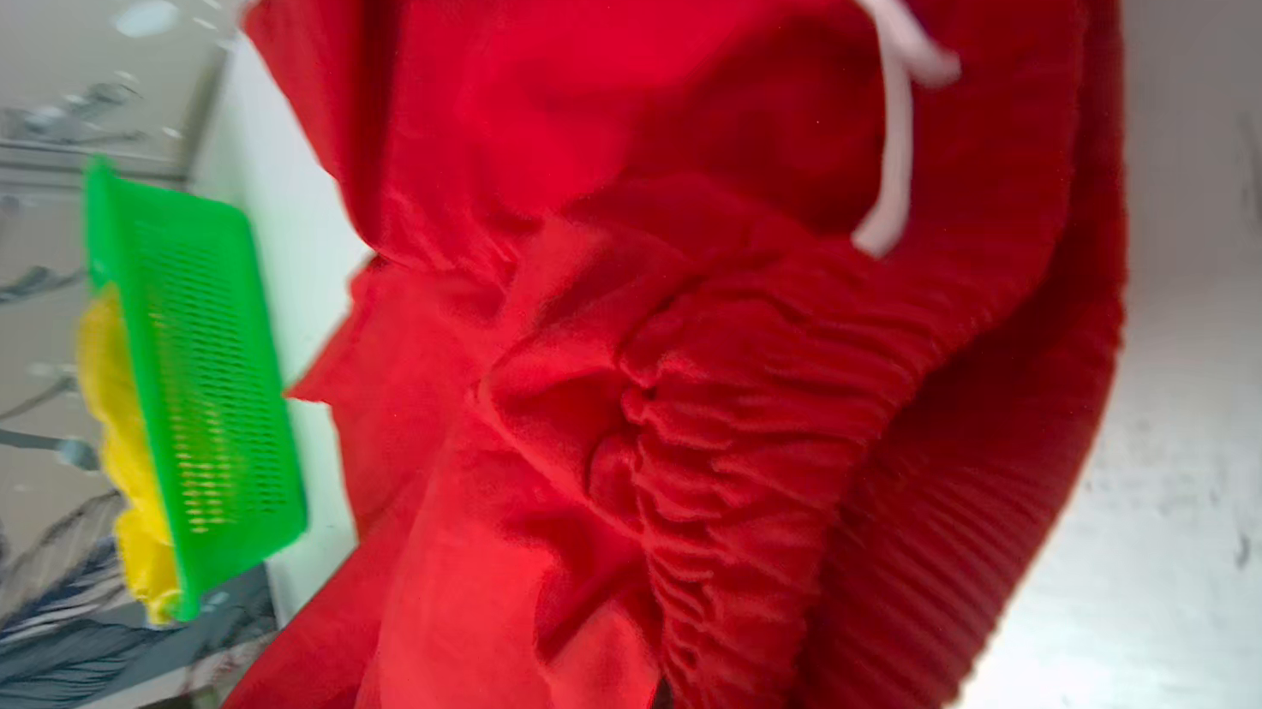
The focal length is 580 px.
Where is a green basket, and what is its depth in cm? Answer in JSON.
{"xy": [170, 243], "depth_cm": 48.6}
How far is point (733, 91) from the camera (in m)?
0.166
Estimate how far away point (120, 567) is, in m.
0.645
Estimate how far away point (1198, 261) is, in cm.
11.8
